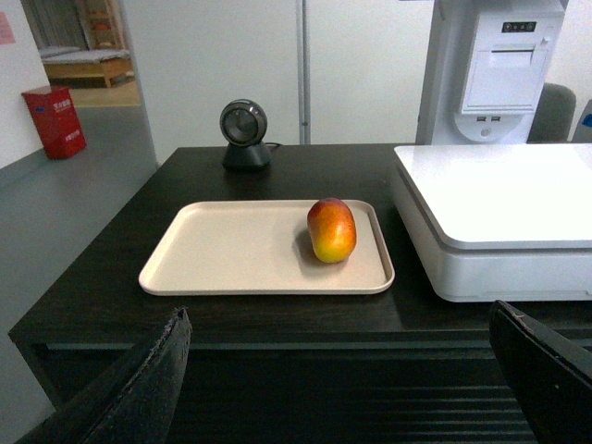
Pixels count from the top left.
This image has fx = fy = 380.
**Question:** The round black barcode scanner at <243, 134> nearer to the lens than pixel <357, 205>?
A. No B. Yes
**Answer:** A

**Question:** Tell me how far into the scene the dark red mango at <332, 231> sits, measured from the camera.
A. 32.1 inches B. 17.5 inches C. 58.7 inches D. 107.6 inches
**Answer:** B

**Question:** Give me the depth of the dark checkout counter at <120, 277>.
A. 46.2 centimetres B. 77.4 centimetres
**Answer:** A

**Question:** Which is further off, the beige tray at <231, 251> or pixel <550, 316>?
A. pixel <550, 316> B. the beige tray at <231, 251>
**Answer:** B

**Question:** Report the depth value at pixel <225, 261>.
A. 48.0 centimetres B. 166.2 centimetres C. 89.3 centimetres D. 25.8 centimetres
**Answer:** A

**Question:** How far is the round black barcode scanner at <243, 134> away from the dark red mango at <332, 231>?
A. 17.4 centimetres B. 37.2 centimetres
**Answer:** B

